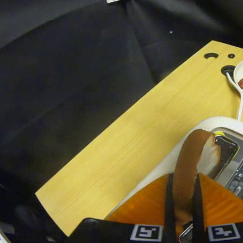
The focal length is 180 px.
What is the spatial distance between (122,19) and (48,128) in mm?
595

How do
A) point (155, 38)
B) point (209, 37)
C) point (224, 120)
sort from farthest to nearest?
point (155, 38) > point (209, 37) > point (224, 120)

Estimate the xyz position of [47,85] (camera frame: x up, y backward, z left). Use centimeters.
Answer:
(14.0, -65.7, 29.4)

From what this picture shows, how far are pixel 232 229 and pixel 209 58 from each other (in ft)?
1.98

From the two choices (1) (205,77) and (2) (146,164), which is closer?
(2) (146,164)

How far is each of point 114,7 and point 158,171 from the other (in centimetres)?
72.7

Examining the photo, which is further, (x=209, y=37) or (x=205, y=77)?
(x=209, y=37)

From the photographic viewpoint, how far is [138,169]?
1.197ft

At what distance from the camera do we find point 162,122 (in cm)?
42.0

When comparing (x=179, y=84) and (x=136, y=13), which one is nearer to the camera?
(x=179, y=84)

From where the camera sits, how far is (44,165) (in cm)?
81.0

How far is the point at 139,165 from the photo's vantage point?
1.216 feet

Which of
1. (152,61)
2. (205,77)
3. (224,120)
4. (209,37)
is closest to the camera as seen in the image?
(224,120)

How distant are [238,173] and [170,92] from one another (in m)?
0.37

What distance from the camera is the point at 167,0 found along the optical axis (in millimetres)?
574

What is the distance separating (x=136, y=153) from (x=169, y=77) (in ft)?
0.94

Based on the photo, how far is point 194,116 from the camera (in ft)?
1.31

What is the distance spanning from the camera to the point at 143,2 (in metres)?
0.62

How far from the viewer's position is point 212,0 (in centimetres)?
45.8

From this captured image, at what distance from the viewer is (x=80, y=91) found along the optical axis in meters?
0.75

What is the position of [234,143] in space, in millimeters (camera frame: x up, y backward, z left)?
(-28, -161, -112)

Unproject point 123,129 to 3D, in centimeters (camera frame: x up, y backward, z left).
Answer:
(-2.3, -44.5, -0.3)

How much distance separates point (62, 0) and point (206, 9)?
0.54m
